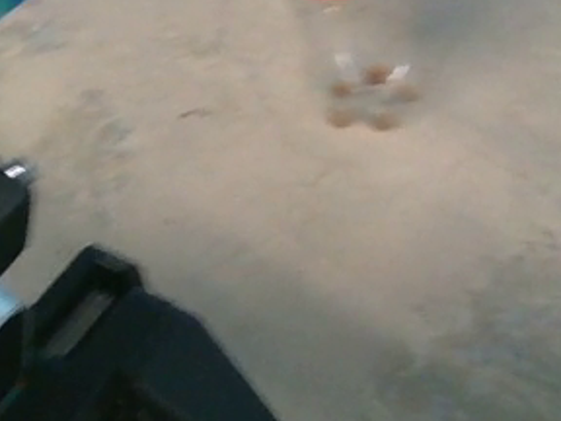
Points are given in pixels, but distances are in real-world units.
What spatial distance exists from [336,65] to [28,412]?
345 mm

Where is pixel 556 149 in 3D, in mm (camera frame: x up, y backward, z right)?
(34, -443, 155)

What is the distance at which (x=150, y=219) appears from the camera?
1.558ft

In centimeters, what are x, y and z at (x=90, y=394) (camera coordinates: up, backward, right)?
(-3.6, -14.7, -3.8)

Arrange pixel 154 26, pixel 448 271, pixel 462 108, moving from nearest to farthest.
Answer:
pixel 448 271, pixel 462 108, pixel 154 26

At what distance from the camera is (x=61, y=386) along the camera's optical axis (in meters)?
0.148

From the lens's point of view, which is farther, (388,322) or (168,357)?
(388,322)

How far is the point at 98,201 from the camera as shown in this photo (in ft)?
1.627

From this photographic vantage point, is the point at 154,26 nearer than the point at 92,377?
No

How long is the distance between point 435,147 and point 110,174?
212 mm

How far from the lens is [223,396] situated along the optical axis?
0.501 ft

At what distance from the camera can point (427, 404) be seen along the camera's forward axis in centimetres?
36.0

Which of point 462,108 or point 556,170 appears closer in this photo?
point 556,170

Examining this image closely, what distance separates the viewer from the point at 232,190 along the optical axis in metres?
0.476

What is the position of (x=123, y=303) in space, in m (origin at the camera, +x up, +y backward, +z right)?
(-0.020, -0.161, -0.034)

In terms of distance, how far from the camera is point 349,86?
18.66 inches

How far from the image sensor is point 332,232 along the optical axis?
438 mm

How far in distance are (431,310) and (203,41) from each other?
29.4 centimetres

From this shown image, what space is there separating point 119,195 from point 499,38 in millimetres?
269

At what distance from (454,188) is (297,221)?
9.1 centimetres

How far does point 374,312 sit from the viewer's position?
39.8 centimetres

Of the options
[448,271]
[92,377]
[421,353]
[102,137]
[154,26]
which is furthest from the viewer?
[154,26]

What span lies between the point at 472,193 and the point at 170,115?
217mm
